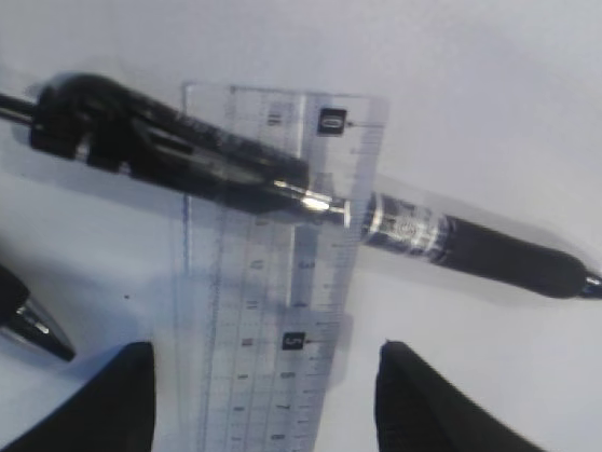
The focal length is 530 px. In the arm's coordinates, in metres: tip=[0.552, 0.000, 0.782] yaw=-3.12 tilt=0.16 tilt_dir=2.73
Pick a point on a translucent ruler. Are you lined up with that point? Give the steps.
Translucent ruler: at (267, 323)
Where the gripper would land: (263, 365)
Offset right in the picture ≈ 0.000 m
Offset up in the picture ≈ 0.012 m
Picture right, in the arm's axes = (cos(yaw), sin(yaw)) = (cos(-3.12), sin(-3.12)) = (-1.000, -0.022)
Picture up, in the arm's axes = (-sin(yaw), cos(yaw)) = (0.022, -1.000)
Move = offset right × picture right + offset up × picture up = 0.000 × (-1.000, -0.022) + 0.012 × (0.022, -1.000) = (0.000, -0.012) m
New position = tip + move = (0.552, 0.000) + (0.000, -0.012) = (0.552, -0.012) m
Length of the move = √(0.000² + (-0.012)²) = 0.012 m
Lined up (within 0.02 m)? 0.012 < 0.02, so yes
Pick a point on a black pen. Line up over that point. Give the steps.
Black pen: at (234, 162)
Where the gripper would land: (263, 365)
Offset right in the picture ≈ -0.007 m
Offset up in the picture ≈ 0.051 m
Picture right, in the arm's axes = (cos(yaw), sin(yaw)) = (cos(-3.12), sin(-3.12)) = (-1.000, -0.022)
Picture up, in the arm's axes = (-sin(yaw), cos(yaw)) = (0.022, -1.000)
Move = offset right × picture right + offset up × picture up = -0.007 × (-1.000, -0.022) + 0.051 × (0.022, -1.000) = (0.008, -0.051) m
New position = tip + move = (0.552, 0.000) + (0.008, -0.051) = (0.560, -0.051) m
Length of the move = √(0.008² + (-0.051)²) = 0.052 m
Lined up before moving (within 0.02 m)? 0.052 ≥ 0.02, so no
